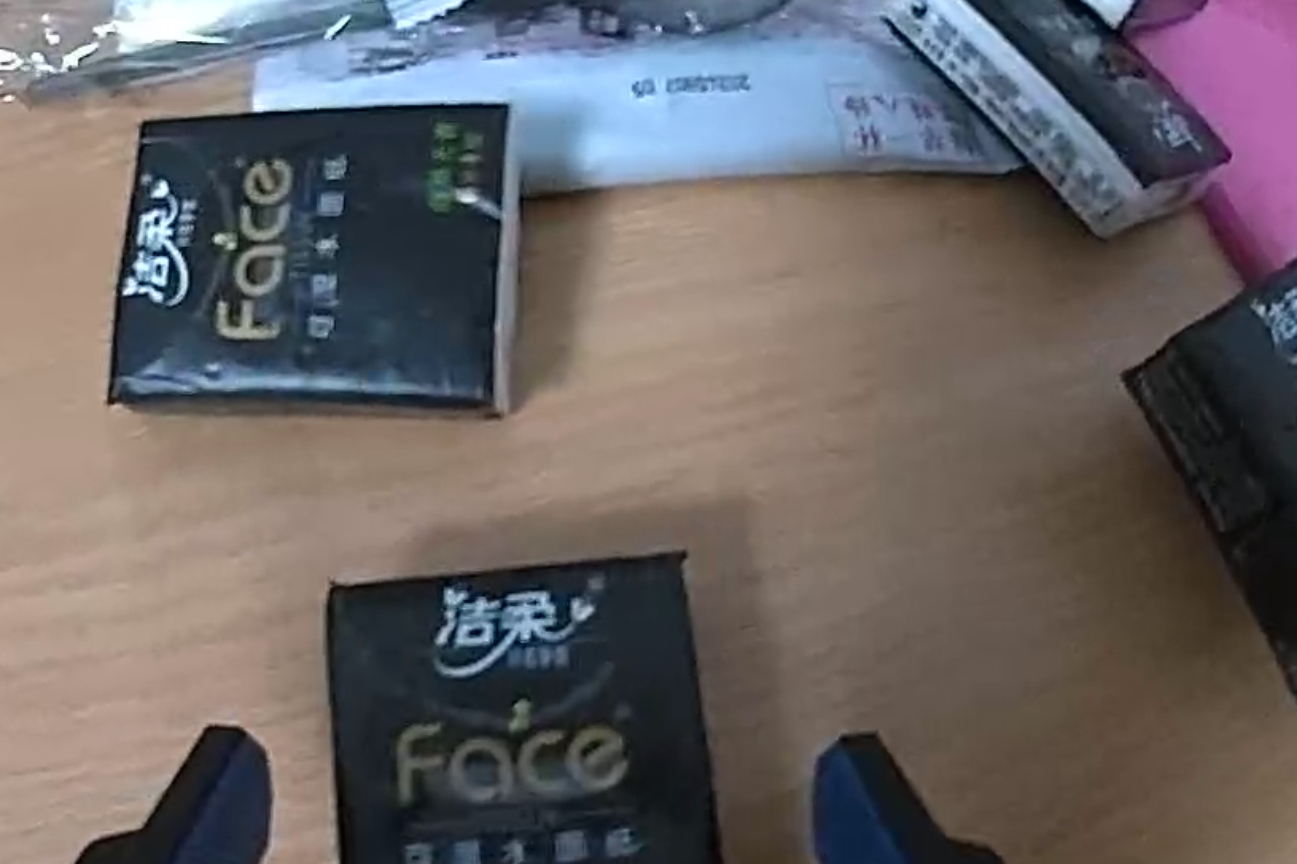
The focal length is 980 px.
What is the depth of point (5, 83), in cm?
19.0
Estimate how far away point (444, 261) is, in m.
0.14
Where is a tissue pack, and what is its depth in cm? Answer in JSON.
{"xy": [529, 805], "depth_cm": 11.7}
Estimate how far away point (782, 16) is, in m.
0.16
